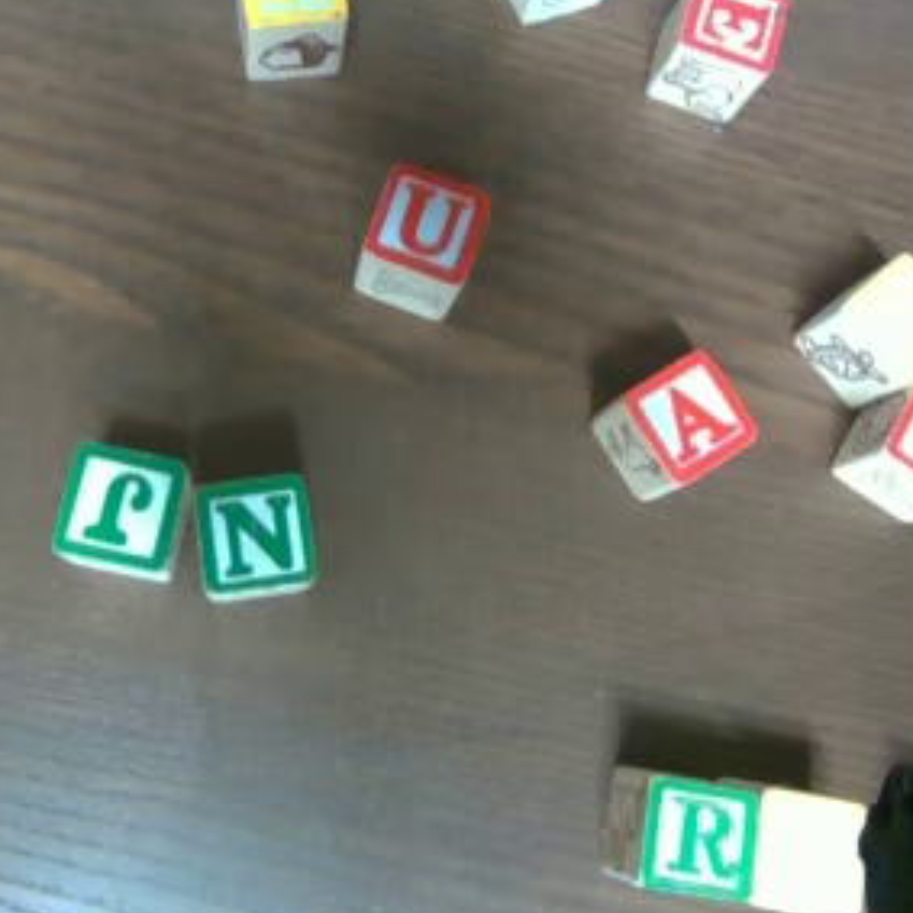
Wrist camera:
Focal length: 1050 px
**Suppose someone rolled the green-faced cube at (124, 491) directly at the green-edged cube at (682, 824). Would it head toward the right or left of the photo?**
Right.

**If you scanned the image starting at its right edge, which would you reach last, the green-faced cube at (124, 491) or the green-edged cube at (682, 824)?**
The green-faced cube.

